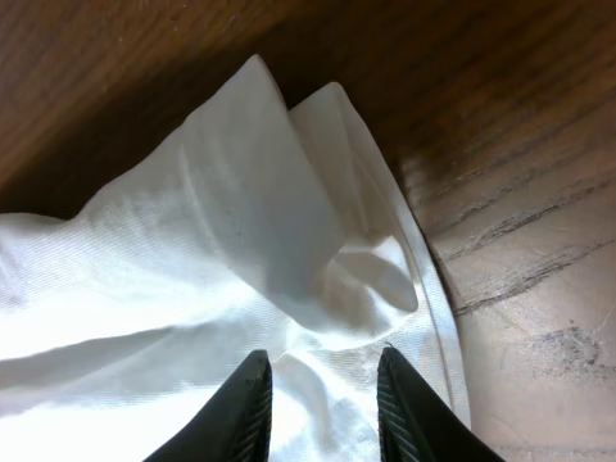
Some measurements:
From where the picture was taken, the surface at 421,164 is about 10.6cm away.
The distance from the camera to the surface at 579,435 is 12.7cm.
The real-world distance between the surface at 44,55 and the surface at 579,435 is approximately 20.2cm.
